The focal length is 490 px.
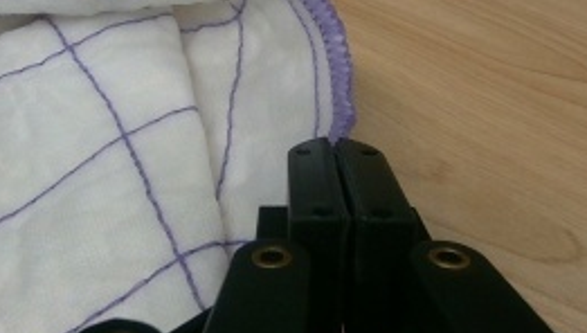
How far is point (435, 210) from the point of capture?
145 mm

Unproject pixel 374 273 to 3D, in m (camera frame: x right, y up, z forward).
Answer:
(0.013, -0.017, 0.077)

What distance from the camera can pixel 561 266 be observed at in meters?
0.135

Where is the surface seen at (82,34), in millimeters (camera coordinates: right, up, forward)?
(-68, 42, 154)

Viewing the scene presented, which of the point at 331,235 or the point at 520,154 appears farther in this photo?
the point at 520,154

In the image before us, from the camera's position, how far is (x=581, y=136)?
0.155 m

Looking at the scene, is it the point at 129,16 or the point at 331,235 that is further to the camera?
the point at 129,16

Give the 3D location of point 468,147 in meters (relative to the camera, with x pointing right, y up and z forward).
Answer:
(0.055, 0.006, 0.155)

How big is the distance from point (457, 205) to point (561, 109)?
0.171 feet

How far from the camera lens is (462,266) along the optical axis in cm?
7.0

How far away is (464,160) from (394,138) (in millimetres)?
22

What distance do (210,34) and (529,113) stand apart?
0.349ft

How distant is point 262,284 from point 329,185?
28 mm

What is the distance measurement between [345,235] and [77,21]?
127 mm

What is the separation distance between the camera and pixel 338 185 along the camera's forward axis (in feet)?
0.287

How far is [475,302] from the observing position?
0.062 metres

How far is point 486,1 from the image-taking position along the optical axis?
0.618ft

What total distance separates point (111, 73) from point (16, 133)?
0.031 m

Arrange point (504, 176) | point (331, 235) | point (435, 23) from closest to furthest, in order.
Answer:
1. point (331, 235)
2. point (504, 176)
3. point (435, 23)

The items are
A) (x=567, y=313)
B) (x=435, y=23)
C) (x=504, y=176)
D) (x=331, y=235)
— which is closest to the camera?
(x=331, y=235)

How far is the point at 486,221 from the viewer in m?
0.142

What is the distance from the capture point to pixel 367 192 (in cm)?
8.4

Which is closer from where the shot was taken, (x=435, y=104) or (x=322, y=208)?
(x=322, y=208)
